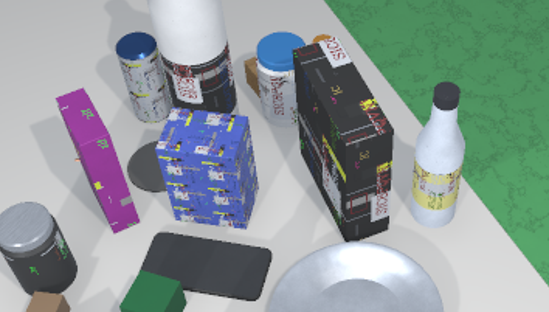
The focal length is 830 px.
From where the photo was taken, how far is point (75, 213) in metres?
1.145

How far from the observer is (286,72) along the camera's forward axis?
1123mm

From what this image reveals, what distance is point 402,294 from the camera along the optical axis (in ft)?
3.341

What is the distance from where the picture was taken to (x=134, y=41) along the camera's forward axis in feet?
3.770

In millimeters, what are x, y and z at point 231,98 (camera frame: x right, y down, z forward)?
(-57, -79, 1169)

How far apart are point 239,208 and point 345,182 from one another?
0.525 feet

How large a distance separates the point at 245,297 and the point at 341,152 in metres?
0.224

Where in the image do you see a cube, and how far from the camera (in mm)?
(154, 305), 990 mm

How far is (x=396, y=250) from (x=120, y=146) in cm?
42.3

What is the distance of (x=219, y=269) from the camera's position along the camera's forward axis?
106.2cm

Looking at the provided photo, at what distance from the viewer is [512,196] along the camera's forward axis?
6.152ft

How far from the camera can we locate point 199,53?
1.070 meters

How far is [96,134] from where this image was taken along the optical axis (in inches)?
38.97

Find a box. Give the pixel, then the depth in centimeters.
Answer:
(343,138), 92.5 centimeters

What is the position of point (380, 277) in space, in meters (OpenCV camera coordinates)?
(0.132, 0.151, 1.036)
